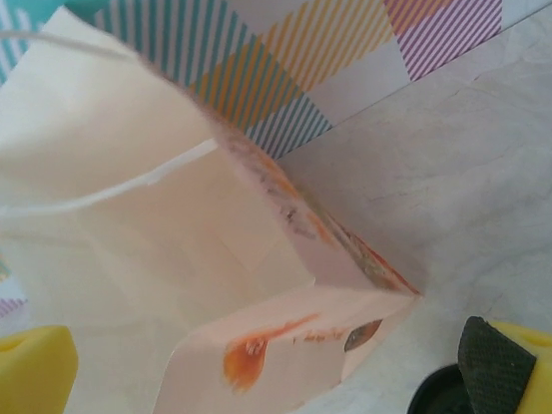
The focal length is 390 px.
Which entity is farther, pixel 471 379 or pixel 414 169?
pixel 414 169

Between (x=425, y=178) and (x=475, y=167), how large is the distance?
0.042 meters

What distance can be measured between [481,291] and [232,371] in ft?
0.801

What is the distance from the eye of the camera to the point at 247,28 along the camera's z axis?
26.6 cm

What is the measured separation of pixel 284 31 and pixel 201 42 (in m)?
0.062

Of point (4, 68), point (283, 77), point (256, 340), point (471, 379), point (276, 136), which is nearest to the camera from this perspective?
point (471, 379)

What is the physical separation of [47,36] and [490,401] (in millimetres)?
243

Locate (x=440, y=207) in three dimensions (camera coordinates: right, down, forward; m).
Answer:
(0.147, 0.001, 0.354)

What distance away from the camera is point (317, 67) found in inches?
12.85

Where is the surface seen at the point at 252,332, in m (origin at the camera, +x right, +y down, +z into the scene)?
(-0.010, 0.050, 0.158)

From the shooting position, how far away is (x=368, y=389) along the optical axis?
1.146 ft

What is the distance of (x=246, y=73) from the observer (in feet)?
0.999

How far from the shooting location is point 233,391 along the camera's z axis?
178 millimetres

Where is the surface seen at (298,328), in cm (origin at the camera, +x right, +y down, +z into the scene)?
(1.1, 5.8, 19.1)

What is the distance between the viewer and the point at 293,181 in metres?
0.425

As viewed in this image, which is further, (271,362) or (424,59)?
(424,59)

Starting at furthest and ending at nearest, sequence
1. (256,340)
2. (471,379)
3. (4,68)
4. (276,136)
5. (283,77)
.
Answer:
(276,136) > (283,77) > (4,68) > (256,340) > (471,379)

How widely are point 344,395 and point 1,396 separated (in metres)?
0.338

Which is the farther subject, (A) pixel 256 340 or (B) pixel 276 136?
(B) pixel 276 136

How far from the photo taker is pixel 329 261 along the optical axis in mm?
145

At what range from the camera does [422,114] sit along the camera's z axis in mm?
378

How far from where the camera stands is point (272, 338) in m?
0.185

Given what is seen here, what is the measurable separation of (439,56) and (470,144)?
0.291ft
